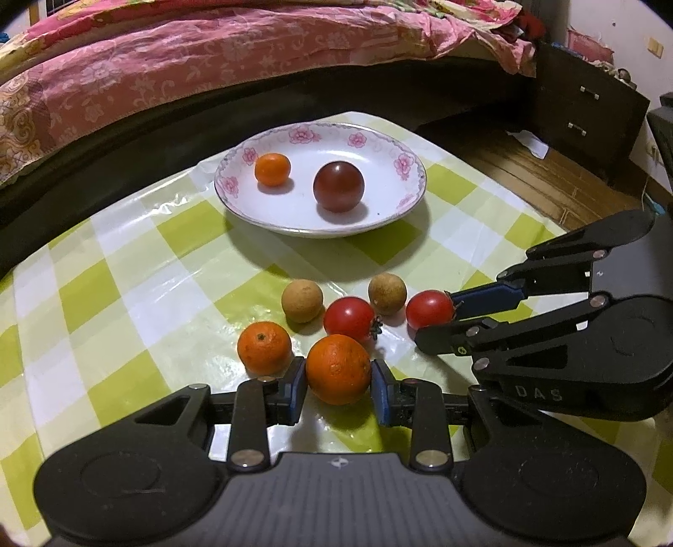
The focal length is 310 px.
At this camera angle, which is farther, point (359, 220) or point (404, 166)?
point (404, 166)

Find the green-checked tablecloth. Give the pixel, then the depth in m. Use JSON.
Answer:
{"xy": [125, 269], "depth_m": 0.208}

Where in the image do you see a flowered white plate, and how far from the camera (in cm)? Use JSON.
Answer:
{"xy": [319, 230], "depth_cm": 19.6}

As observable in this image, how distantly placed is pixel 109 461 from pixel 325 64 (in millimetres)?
468

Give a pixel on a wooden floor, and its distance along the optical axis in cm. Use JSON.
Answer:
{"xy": [526, 177], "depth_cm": 84.3}

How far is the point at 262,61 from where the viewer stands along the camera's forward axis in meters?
0.300

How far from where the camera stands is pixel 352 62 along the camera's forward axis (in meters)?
0.374

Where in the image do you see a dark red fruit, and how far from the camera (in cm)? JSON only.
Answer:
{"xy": [339, 186], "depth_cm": 22.8}

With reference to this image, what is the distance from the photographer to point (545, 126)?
40.02 inches

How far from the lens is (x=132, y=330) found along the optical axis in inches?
7.00

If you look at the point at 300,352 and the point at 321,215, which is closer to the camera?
the point at 300,352

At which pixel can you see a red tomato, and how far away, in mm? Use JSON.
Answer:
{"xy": [429, 309], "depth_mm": 173}

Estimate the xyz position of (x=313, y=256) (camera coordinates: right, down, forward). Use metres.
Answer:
(-0.017, -0.026, 0.228)

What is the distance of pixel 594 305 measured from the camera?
0.302 feet

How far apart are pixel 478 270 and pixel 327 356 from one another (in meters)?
0.149

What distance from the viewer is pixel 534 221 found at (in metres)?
0.267

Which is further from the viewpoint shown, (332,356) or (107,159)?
(107,159)

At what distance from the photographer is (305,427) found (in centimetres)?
15.3

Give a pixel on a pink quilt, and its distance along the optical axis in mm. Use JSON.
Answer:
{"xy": [210, 55], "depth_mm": 249}

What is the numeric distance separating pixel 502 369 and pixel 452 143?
1.036 m

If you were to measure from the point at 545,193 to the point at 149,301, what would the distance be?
3.424 ft

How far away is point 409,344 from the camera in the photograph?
0.617ft

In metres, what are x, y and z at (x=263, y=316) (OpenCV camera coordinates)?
(-0.047, 0.016, 0.196)
